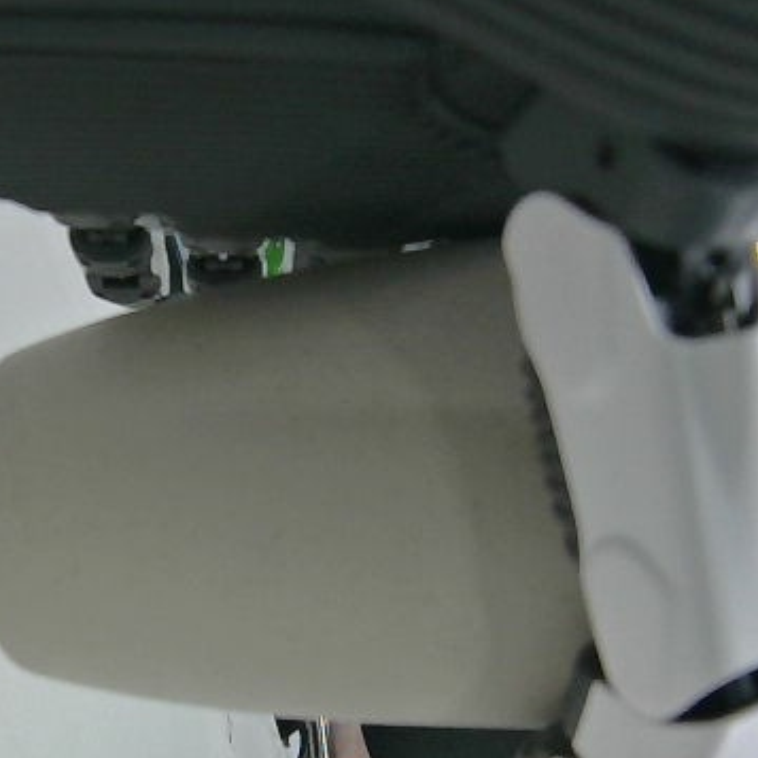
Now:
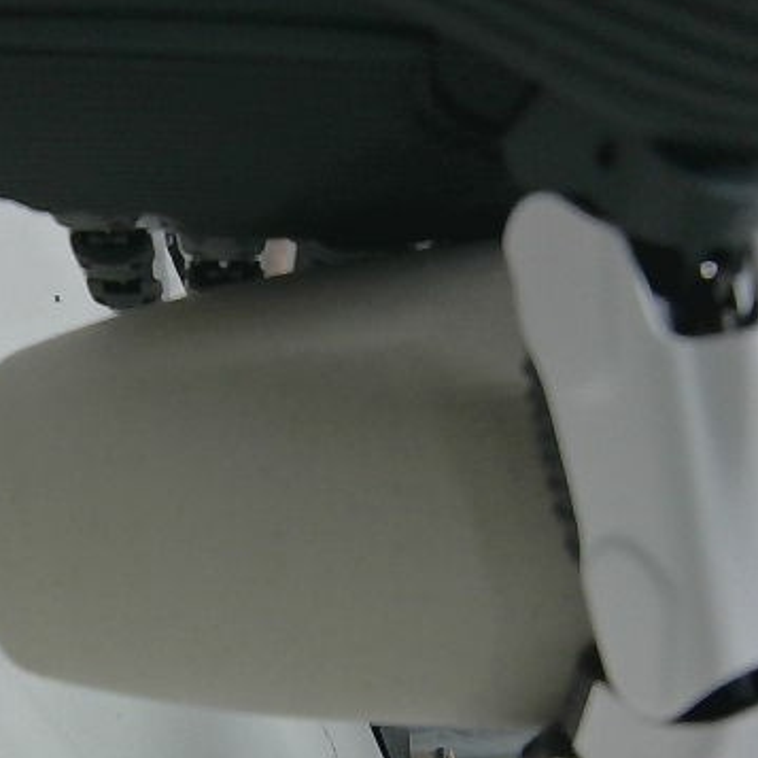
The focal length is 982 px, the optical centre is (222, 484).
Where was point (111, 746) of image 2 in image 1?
out of view
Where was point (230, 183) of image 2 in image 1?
on the gripper
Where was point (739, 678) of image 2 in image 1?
on the gripper
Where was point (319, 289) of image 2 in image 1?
on the gripper
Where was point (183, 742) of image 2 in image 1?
out of view
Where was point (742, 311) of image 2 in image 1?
on the gripper
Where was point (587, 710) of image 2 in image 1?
on the gripper
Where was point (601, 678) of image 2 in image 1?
on the gripper
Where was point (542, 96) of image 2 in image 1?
on the gripper
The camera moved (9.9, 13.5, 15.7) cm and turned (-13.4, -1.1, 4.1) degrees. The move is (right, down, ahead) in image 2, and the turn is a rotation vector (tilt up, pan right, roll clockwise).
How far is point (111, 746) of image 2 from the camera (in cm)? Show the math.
Match in image 1: out of view, so can't triangulate
Depth by eye ~ 40.3 cm
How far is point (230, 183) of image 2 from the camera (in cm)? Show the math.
Match in image 1: it moves with the camera, so can't triangulate
Depth by eye ~ 8.8 cm
